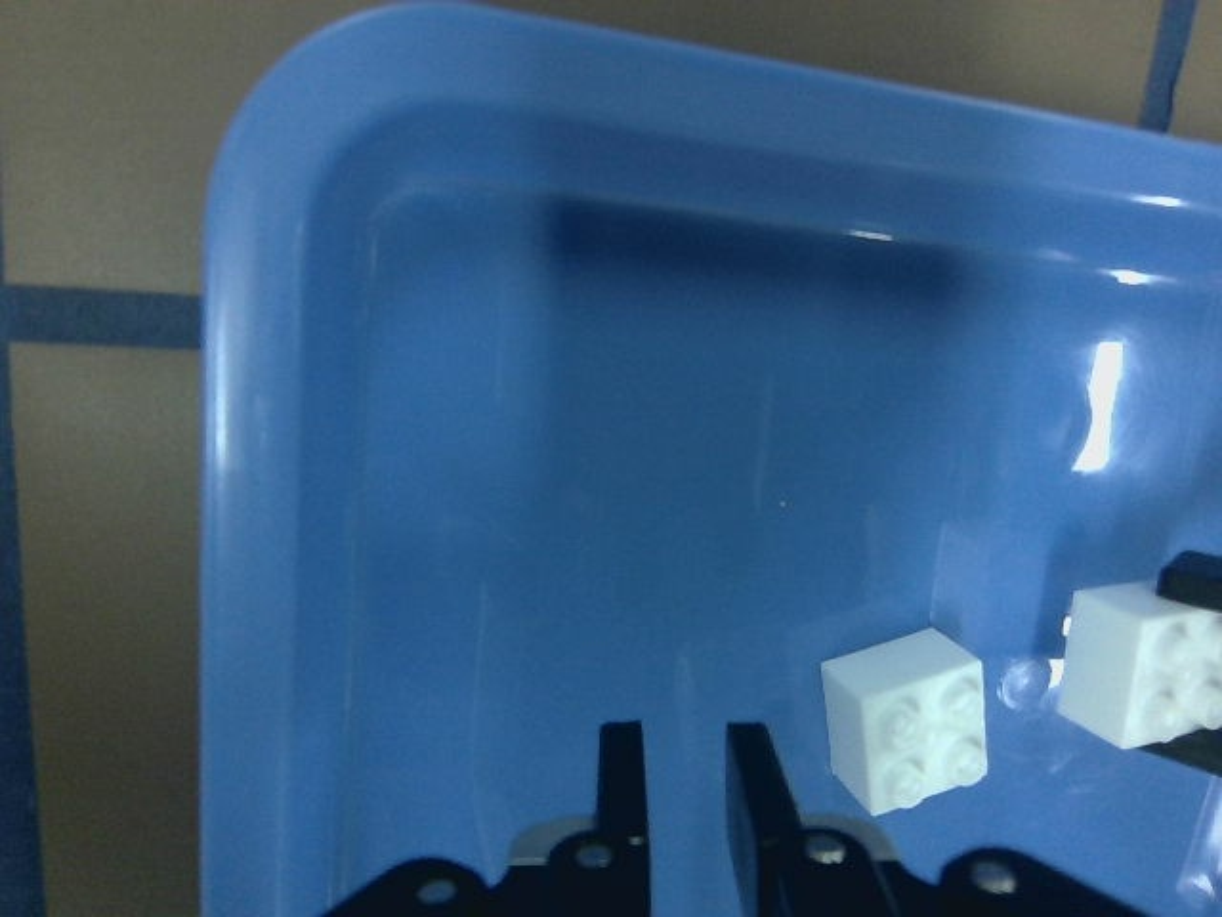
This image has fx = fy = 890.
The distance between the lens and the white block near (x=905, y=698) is 0.20 meters.
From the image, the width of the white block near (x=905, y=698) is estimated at 0.04 meters.
